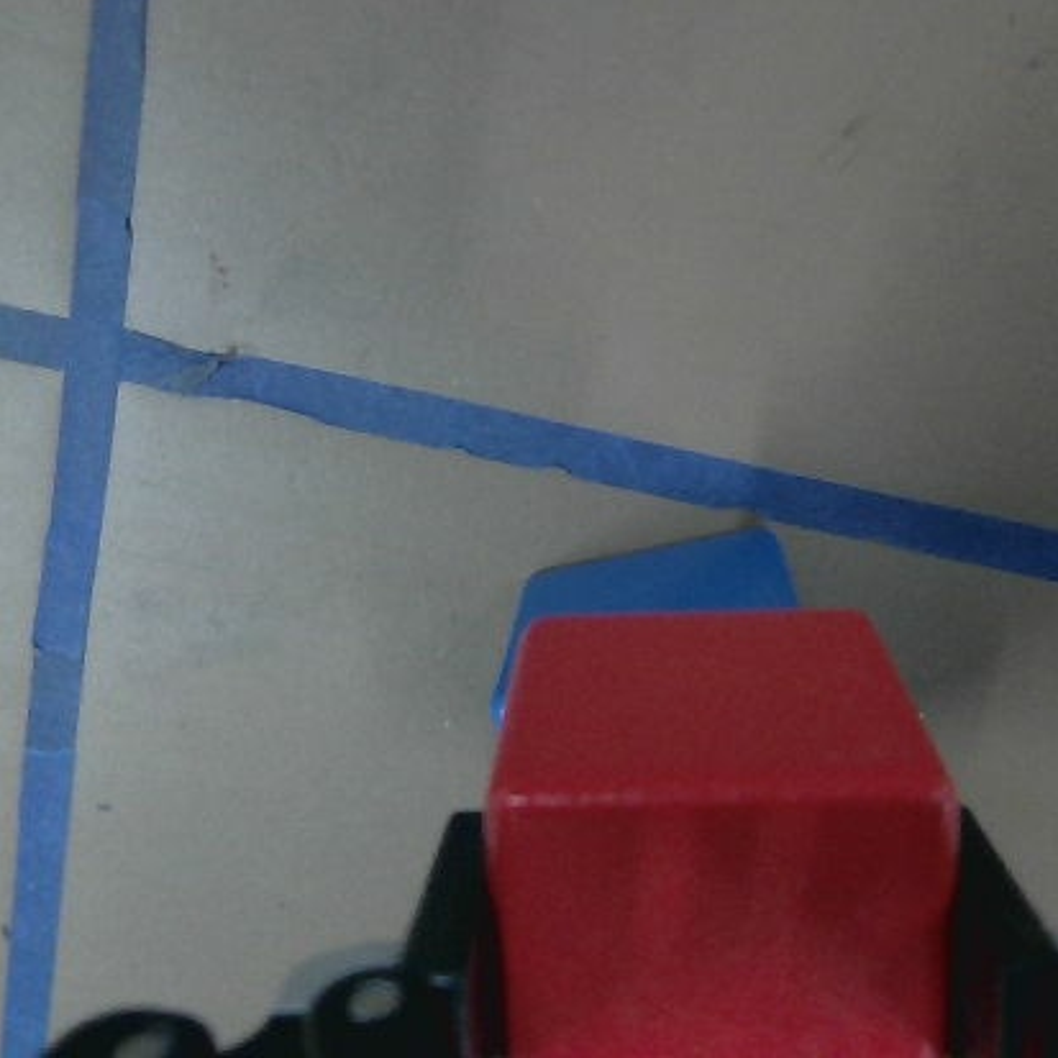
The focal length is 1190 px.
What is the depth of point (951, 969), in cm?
13.3
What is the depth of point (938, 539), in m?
0.22
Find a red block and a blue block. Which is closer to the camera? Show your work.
Red block: at (723, 813), depth ≈ 12.6 cm
Blue block: at (733, 569), depth ≈ 20.7 cm
Compare the depths: 12.6 < 20.7
Answer: red block
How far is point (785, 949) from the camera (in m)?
0.13
